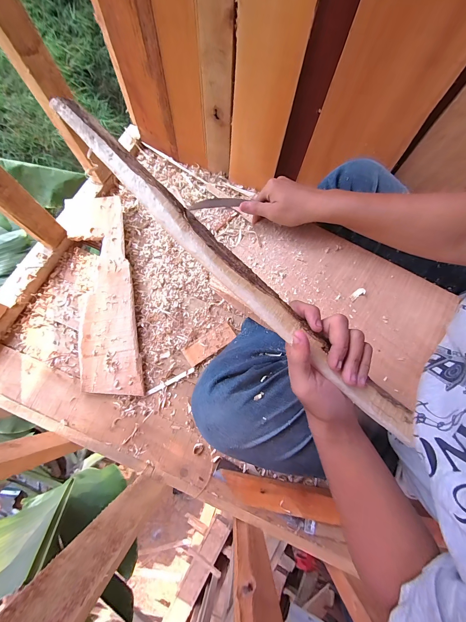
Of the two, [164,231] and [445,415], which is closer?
[445,415]

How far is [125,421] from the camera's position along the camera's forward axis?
530mm

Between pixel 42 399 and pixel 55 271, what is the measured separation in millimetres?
284

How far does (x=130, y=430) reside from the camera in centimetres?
52.5

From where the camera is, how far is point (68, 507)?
0.809 m

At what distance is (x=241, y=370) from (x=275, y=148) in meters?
0.526

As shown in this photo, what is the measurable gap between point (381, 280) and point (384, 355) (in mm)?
119

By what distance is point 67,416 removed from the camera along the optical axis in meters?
0.525

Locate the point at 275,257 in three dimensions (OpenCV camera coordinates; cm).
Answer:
(6.9, -8.5, 42.0)

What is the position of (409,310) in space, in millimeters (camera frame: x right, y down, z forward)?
(258, -1, 380)

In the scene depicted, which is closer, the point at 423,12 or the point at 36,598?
the point at 36,598

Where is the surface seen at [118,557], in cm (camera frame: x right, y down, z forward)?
(-12.8, 27.5, 29.1)

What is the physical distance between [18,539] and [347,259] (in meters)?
1.097

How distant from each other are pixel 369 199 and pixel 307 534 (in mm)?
592

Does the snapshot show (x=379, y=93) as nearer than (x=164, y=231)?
Yes

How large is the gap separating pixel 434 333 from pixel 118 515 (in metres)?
0.503

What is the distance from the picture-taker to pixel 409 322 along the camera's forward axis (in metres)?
0.372

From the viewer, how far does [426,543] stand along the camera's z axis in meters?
0.261

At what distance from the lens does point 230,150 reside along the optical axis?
2.037ft

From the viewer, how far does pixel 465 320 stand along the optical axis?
31.7 centimetres

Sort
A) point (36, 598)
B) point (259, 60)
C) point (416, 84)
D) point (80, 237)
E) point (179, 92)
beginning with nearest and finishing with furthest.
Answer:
point (36, 598), point (416, 84), point (259, 60), point (179, 92), point (80, 237)

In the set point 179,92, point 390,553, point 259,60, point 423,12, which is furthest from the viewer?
point 179,92

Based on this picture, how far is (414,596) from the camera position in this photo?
22.2 cm
